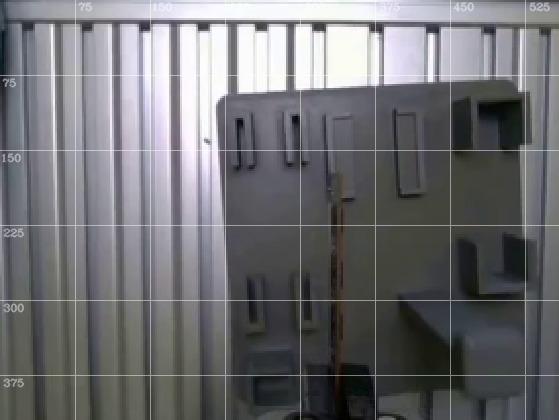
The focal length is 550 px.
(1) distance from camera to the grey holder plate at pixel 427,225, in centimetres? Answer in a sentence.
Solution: Its depth is about 37.4 cm.
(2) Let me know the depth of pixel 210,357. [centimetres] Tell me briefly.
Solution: 38.6 cm, roughly.
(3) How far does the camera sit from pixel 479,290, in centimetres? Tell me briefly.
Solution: Maybe 34.2 cm.
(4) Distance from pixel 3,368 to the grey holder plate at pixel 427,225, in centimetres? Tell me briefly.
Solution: Close to 31.3 cm.
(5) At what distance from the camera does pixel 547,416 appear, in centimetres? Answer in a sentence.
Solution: The camera is 39.0 cm from pixel 547,416.
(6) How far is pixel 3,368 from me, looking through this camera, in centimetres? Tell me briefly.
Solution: About 38.4 cm.
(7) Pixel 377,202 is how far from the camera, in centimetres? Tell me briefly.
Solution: Looks like 37.3 cm.
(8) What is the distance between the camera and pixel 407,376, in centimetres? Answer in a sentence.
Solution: It's roughly 38.2 cm from the lens.
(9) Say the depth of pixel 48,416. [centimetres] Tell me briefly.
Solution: Roughly 38.7 cm from the viewpoint.
